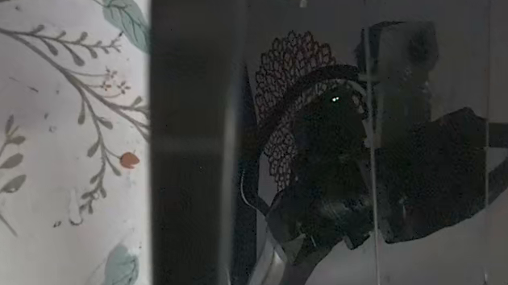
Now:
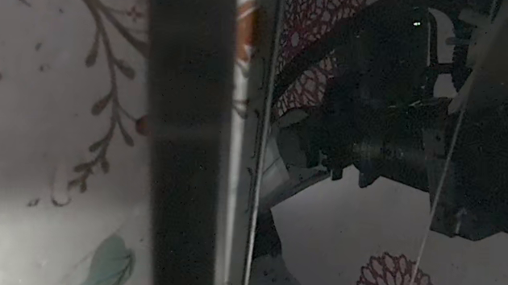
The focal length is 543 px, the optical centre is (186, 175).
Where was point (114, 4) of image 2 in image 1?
[90, 82]
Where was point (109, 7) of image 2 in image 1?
[87, 84]
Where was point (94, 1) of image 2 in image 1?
[77, 82]
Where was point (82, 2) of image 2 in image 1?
[70, 84]
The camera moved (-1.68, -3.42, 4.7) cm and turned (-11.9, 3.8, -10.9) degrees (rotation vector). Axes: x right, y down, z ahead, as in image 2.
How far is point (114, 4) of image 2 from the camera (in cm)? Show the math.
Match in image 1: (90, 82)
Lens distortion: small, but non-square pixels can throw off triangulation
Depth ≈ 10.6 cm
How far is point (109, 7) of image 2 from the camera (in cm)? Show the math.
Match in image 1: (87, 84)
Lens distortion: small, but non-square pixels can throw off triangulation
Depth ≈ 10.6 cm
